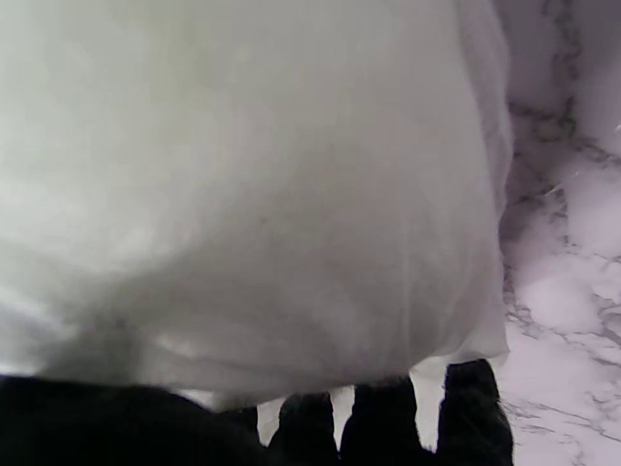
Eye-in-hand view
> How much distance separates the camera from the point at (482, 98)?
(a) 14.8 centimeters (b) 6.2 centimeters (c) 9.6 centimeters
c
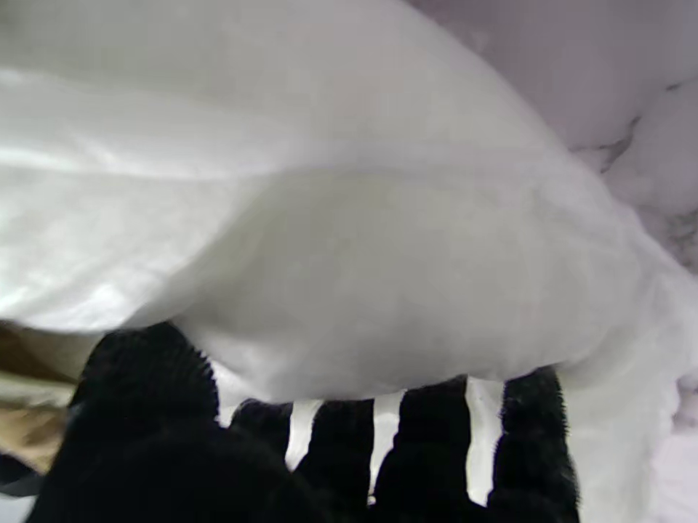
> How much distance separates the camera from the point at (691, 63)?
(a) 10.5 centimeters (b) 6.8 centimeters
a
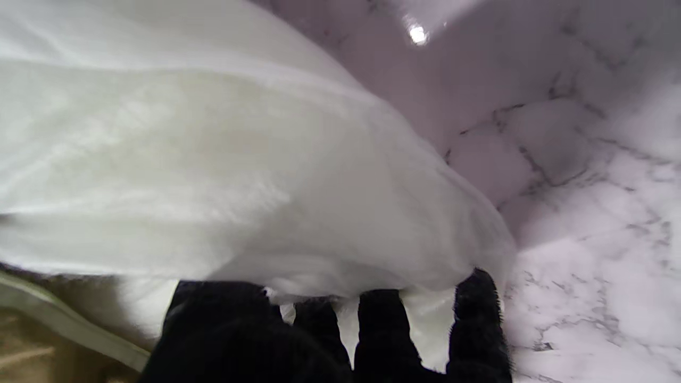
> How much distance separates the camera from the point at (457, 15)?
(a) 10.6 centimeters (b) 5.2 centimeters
a
